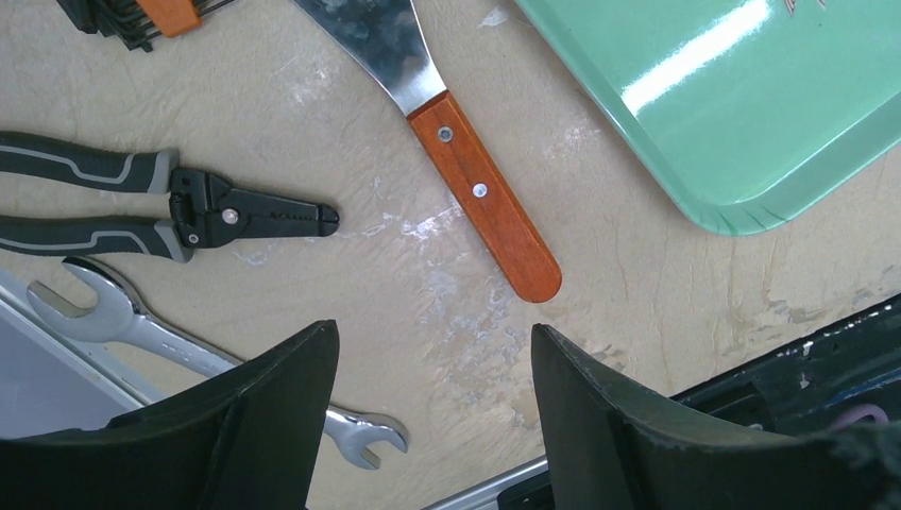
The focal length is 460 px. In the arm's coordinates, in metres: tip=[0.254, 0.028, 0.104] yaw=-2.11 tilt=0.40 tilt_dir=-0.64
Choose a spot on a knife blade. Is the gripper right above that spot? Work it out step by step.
Knife blade: pixel (373, 26)
Where the gripper would land: (432, 223)
Gap right in the image: about -0.024 m
Gap up in the image: about 0.091 m
Image right, in the arm's axes = (cos(yaw), sin(yaw)) = (cos(-2.11), sin(-2.11)) = (-0.513, -0.858)
Image up, in the arm's axes = (-sin(yaw), cos(yaw)) = (0.858, -0.513)
Move = gap right * image right + gap up * image up = -0.024 * (-0.513, -0.858) + 0.091 * (0.858, -0.513) = (0.090, -0.026) m
Goal = tip + move = (0.254, 0.028) + (0.090, -0.026) = (0.344, 0.002) m
Distance to move = sqrt(0.090^2 + (-0.026)^2) = 0.094 m
Lined up (within 0.02 m)? 0.094 >= 0.02, so no
